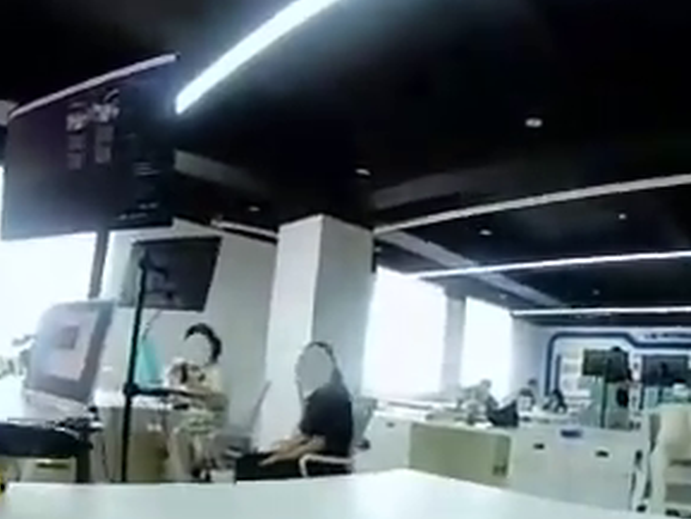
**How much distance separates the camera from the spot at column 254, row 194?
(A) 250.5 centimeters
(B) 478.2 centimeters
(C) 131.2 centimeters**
B

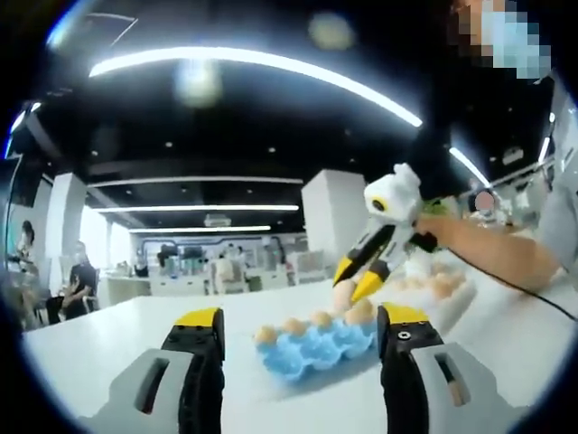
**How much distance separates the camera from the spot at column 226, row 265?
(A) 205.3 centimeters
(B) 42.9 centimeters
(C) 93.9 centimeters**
A

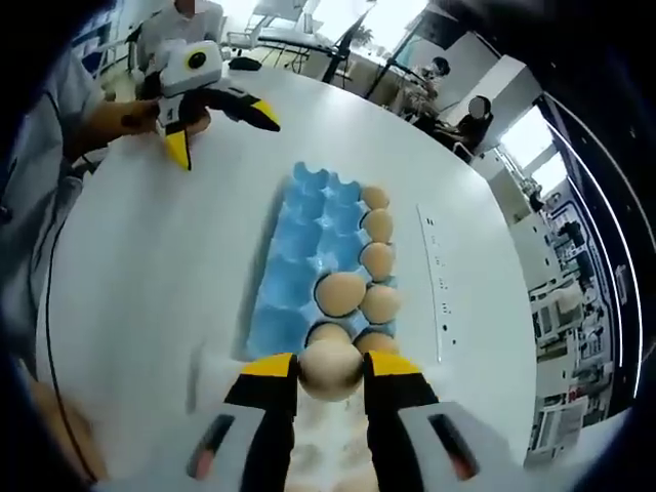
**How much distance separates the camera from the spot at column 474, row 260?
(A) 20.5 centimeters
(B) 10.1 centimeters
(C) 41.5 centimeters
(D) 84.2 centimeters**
C

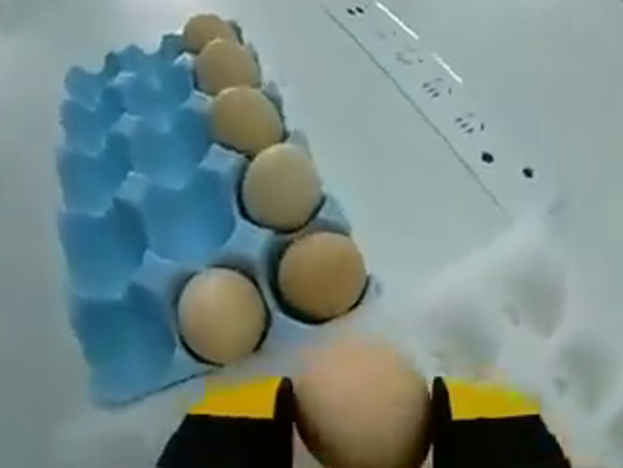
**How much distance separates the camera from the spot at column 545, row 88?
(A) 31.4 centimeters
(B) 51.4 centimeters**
A

